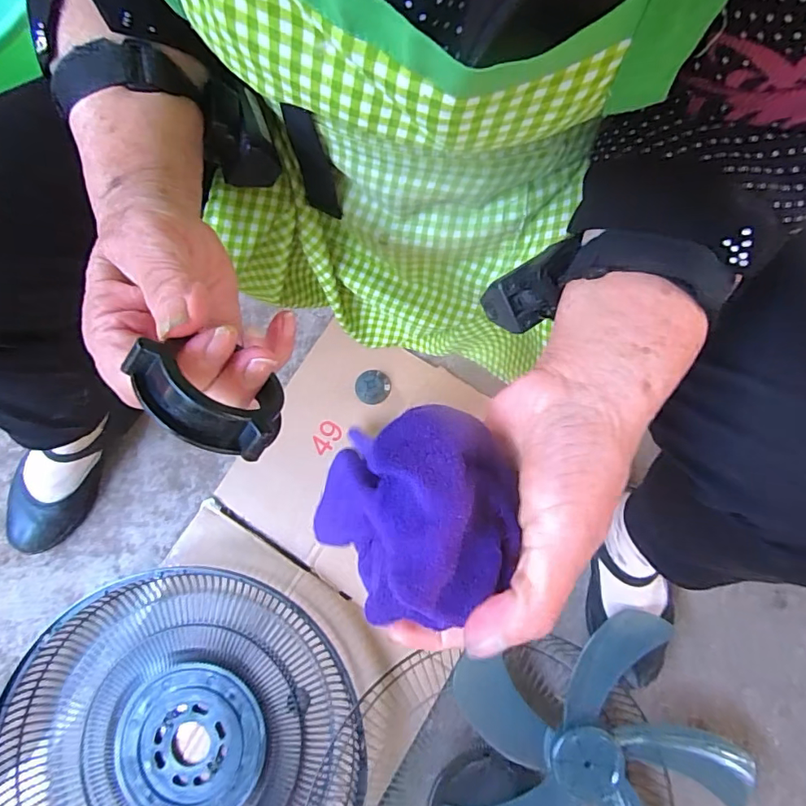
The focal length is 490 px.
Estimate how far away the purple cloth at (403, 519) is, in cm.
21.4
